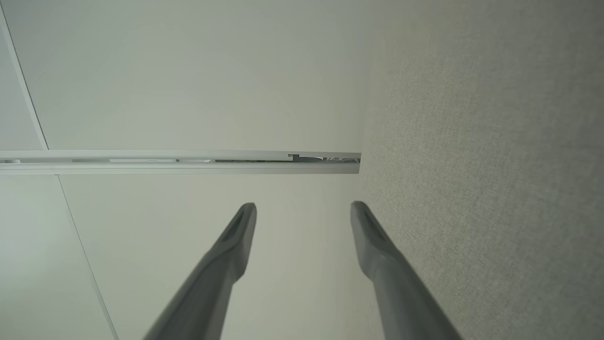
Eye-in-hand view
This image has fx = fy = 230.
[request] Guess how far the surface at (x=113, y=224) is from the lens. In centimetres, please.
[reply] 72.7 cm
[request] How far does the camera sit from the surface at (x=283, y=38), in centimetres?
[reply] 60.4 cm
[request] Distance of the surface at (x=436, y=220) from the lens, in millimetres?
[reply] 181 mm
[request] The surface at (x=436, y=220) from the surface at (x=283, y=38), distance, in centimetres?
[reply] 59.2 cm
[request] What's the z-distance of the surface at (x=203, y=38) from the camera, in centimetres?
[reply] 59.7 cm
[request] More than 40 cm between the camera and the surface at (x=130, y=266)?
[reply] Yes
